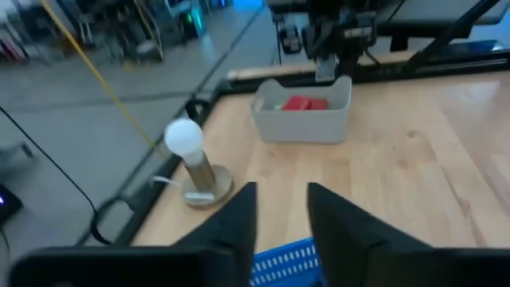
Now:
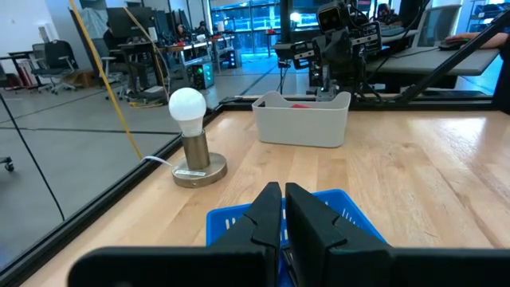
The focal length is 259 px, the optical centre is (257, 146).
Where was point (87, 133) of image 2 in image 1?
[90, 106]
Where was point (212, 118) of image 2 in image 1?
[210, 109]
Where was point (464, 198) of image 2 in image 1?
[466, 205]
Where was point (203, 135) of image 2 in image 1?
[205, 161]
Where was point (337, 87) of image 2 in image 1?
[337, 60]
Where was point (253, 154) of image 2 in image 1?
[256, 159]
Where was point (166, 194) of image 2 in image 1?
[183, 216]
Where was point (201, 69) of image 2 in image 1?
[190, 17]
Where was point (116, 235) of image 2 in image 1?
hidden
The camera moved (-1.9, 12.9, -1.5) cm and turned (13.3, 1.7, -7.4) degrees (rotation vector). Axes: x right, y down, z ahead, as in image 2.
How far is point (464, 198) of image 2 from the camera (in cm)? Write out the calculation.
Match in image 1: (466, 205)
Lens distortion: small
Corrected for the turn = (466, 205) rotated by (-13.3, -1.7, 7.4) degrees = (459, 300)
Shift in y = 300 - 198 = 102 px
Pixels from centre = 300 - 146 = 154 px
Depth = (focal length × move down - pixels from centre × move ahead) / shift = (259 × 12.9 - 154 × (-1.5)) / 102 = (3341.1 - (-231)) / 102 = 3572.1 / 102 = 35.0 cm
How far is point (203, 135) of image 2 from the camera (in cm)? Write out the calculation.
Match in image 1: (205, 161)
Lens distortion: small
Corrected for the turn = (205, 161) rotated by (-13.3, -1.7, 7.4) degrees = (189, 216)
Shift in y = 216 - 135 = 81 px
Pixels from centre = 216 - 146 = 70 px
Depth = (focal length × move down - pixels from centre × move ahead) / shift = (259 × 12.9 - 70 × (-1.5)) / 81 = (3341.1 - (-105)) / 81 = 3446.1 / 81 = 42.5 cm
